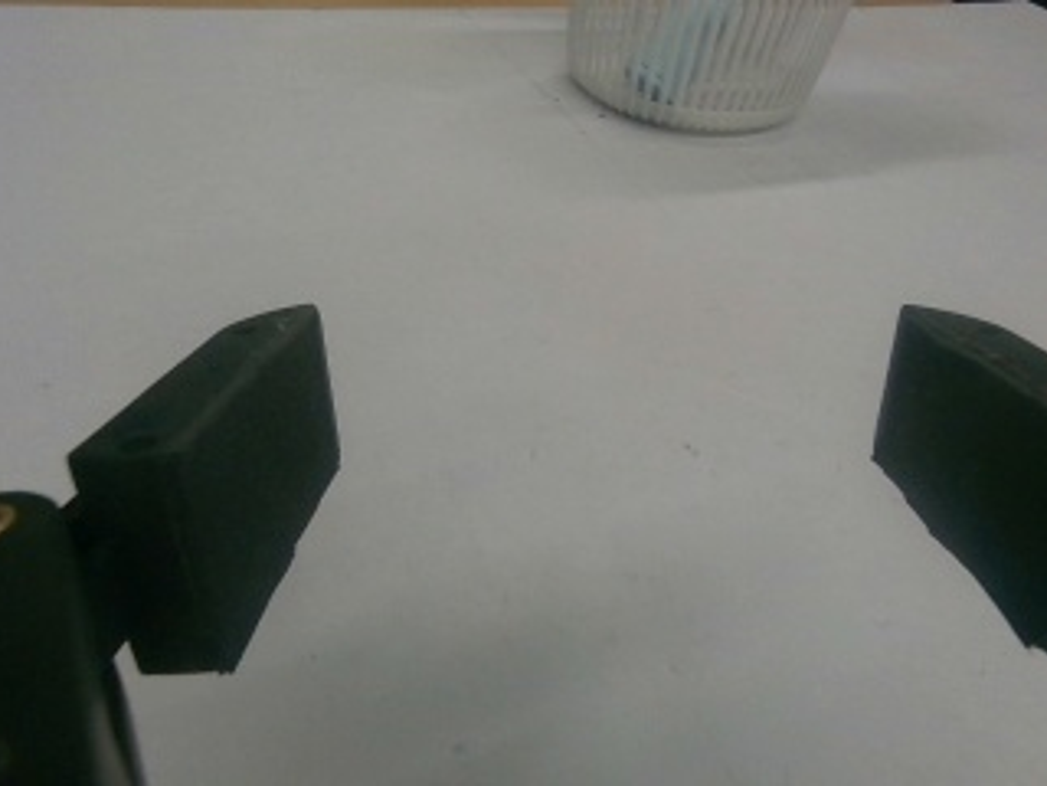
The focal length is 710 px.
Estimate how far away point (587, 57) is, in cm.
32.5
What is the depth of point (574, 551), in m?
0.165
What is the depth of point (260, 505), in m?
0.079
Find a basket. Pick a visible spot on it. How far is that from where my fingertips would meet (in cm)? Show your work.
Where the fingertips would meet: pixel (604, 362), depth ≈ 10.8 cm
Basket: pixel (698, 60), depth ≈ 30.4 cm
Forward = object depth − fingertip depth = 30.4 − 10.8 = 19.6 cm
Right of the fingertips ≈ 4.9 cm
Down from the fingertips ≈ -13.8 cm
Straight-line distance = √(forward² + right² + down²) = √(19.6² + 4.9² + (-13.8)²) = 24.5 cm
